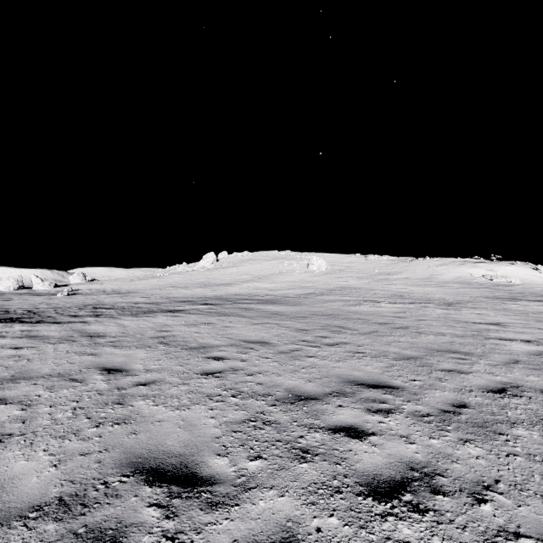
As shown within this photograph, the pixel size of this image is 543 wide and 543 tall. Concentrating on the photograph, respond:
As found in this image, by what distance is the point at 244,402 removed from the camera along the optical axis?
15.3 ft

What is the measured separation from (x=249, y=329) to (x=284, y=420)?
6.66 m

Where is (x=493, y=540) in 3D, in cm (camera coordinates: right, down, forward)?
(186, 225, 228)

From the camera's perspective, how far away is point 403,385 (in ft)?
18.1

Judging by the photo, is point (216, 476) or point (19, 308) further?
point (19, 308)

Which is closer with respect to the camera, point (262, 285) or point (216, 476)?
point (216, 476)

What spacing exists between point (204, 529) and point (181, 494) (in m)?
0.48

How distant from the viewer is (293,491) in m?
2.76

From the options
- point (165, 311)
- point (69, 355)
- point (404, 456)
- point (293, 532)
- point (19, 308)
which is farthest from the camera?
point (19, 308)

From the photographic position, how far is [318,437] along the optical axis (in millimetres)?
3695

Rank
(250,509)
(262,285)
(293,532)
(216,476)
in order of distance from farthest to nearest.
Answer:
1. (262,285)
2. (216,476)
3. (250,509)
4. (293,532)

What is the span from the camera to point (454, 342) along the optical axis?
9.13m

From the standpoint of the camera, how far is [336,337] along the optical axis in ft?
31.6

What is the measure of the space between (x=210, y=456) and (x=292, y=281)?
3276 cm

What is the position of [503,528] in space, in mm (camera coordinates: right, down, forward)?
(2043, 2260, 2391)

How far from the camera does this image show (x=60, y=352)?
24.3 ft

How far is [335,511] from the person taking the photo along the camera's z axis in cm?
254

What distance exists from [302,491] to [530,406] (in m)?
4.59

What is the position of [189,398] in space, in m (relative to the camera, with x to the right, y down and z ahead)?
(-1.45, 2.24, 4.80)

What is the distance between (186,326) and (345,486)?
9453mm

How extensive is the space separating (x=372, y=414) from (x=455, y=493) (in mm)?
1589

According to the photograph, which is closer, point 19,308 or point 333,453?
point 333,453

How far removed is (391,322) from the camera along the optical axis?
40.4 ft
